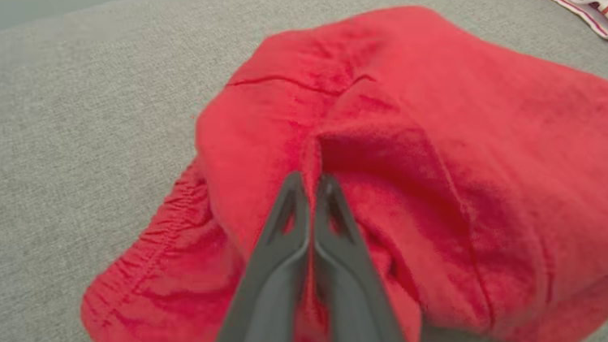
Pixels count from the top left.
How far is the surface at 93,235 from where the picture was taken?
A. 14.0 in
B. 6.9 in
B. 6.9 in
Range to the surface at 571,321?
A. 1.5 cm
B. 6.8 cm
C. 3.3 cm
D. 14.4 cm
D. 14.4 cm
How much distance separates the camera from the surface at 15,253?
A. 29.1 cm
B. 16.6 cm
B. 16.6 cm
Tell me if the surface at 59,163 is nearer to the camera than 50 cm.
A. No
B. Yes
B. Yes
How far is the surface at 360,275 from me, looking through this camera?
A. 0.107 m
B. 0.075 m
B. 0.075 m
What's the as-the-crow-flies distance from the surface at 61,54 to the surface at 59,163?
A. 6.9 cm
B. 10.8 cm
B. 10.8 cm
